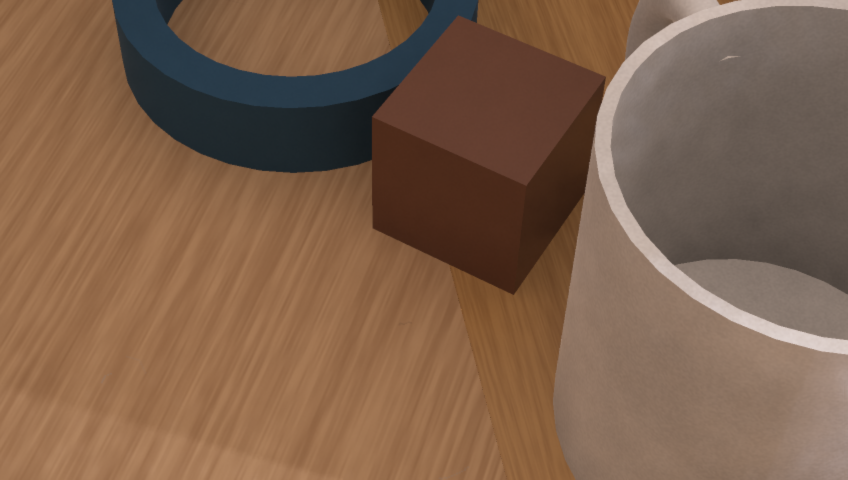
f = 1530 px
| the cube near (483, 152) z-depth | 35 cm |
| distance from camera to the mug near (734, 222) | 36 cm |
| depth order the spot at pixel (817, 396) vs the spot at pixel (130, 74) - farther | the spot at pixel (130, 74) |
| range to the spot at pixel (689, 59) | 31 cm |
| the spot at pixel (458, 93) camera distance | 36 cm |
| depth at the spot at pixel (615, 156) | 31 cm |
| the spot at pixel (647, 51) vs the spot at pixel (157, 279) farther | the spot at pixel (157, 279) |
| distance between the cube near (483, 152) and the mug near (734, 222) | 7 cm |
